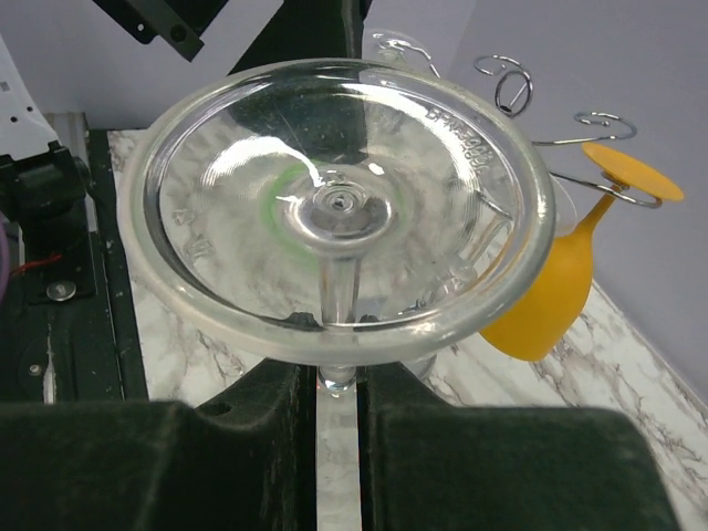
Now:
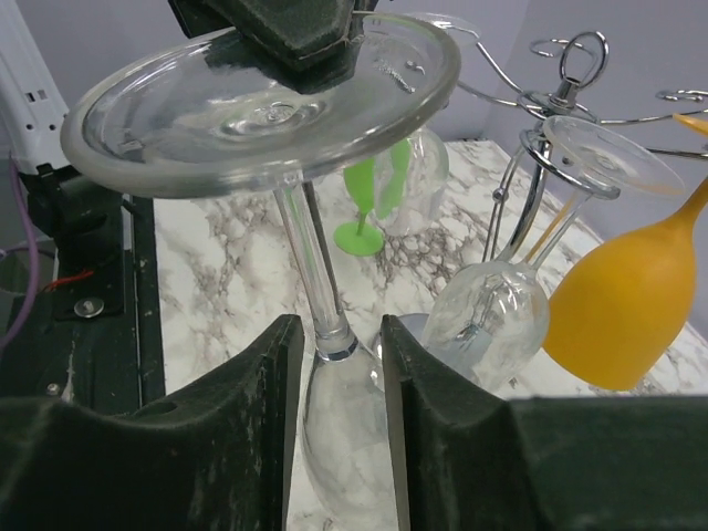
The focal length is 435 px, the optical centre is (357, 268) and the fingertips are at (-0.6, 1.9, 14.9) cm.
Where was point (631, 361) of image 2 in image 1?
[544, 338]
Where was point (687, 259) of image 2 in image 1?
[586, 258]
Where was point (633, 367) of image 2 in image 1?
[545, 343]
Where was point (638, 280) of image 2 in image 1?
[551, 275]
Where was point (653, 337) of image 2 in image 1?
[560, 320]
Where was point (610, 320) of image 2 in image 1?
[528, 306]
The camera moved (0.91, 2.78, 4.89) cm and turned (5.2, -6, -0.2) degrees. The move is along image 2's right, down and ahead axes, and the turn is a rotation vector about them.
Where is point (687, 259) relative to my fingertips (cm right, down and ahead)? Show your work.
In image 1: (586, 258)
Lens distortion: small
With the camera's turn undone = (586, 258) rotated by (-5.2, 6, 0.2) degrees = (648, 299)
Parallax in y = 299 − 259 = 40 px
Pixels from centre = 299 − 268 = 31 px
Depth = (focal length × move down − pixels from centre × move ahead) ÷ parallax = (435 × 2.78 − 31 × 4.89) ÷ 40 = (1209.3 − 151.59) ÷ 40 = 1057.71 ÷ 40 = 26.4 cm
Right of the camera ≈ 20.3 cm
Down from the camera ≈ -0.6 cm
Offset = (right, down, depth) − fingertips = (20.3, -0.6, 26.4) − (-0.6, 1.9, 14.9) = (20.9, -2.5, 11.5) cm
Between the fingers? no
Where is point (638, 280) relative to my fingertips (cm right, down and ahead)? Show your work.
In image 1: (551, 275)
Lens distortion: small
With the camera's turn undone = (551, 275) rotated by (-5.2, 6, 0.2) degrees = (610, 317)
Parallax in y = 317 − 280 = 37 px
Pixels from centre = 317 − 268 = 49 px
Depth = (focal length × move down − pixels from centre × move ahead) ÷ parallax = (435 × 2.78 − 49 × 4.89) ÷ 37 = (1209.3 − 239.61) ÷ 37 = 969.69 ÷ 37 = 26.2 cm
Right of the camera ≈ 17.2 cm
Down from the camera ≈ 0.7 cm
Offset = (right, down, depth) − fingertips = (17.2, 0.7, 26.2) − (-0.6, 1.9, 14.9) = (17.8, -1.2, 11.3) cm
Between the fingers? no
